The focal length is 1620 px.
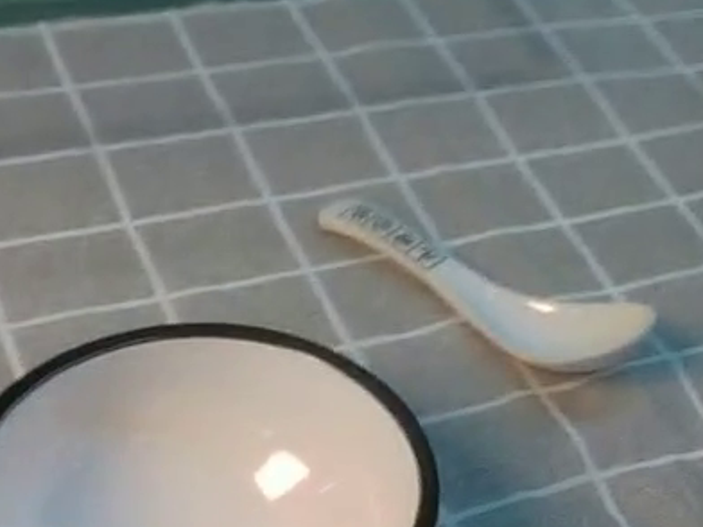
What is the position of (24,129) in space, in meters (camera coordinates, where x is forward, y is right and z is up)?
(0.581, -0.111, 0.046)

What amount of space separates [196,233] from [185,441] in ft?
0.429

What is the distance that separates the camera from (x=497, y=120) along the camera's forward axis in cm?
61.4

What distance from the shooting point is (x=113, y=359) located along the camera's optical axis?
42.6cm

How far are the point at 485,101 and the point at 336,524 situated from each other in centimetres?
25.3

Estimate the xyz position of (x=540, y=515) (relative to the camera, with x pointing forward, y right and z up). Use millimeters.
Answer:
(462, 54, -73)

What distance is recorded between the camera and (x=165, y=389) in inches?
16.93

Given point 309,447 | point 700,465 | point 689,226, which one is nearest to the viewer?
point 309,447

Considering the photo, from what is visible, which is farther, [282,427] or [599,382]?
[599,382]

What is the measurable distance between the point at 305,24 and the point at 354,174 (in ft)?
0.309

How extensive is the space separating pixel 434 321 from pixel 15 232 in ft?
0.449

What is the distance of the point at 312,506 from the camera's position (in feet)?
1.380

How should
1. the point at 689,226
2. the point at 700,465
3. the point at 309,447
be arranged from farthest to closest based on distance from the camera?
the point at 689,226, the point at 700,465, the point at 309,447

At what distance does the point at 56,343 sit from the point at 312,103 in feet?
0.501

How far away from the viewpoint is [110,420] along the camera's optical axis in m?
0.425

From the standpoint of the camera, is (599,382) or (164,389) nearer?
(164,389)

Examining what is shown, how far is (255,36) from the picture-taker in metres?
0.638

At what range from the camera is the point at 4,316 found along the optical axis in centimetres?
51.1

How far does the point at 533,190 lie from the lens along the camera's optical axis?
1.913 ft

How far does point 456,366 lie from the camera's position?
508 mm

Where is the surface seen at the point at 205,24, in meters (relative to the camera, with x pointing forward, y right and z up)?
(0.641, -0.055, 0.092)

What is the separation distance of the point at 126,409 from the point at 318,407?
0.048 meters
